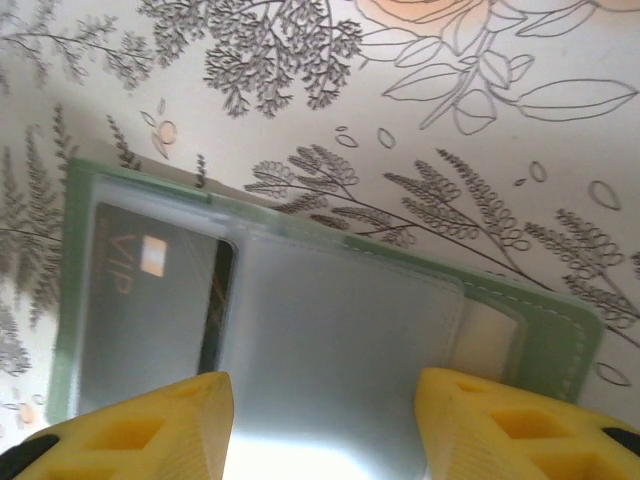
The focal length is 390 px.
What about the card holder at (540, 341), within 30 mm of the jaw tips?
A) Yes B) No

B)

